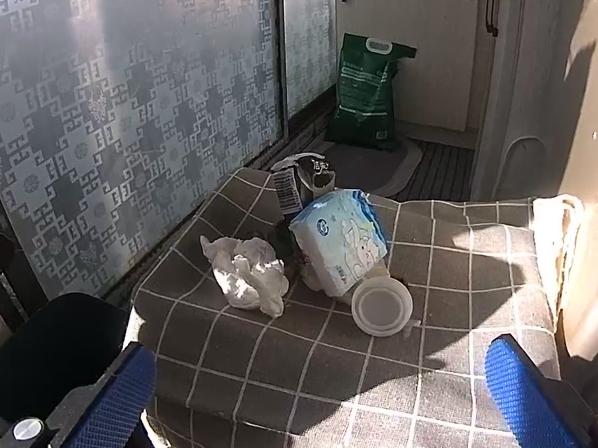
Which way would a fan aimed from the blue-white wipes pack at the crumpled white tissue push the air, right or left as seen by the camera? left
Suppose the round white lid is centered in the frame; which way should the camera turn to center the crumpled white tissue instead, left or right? left
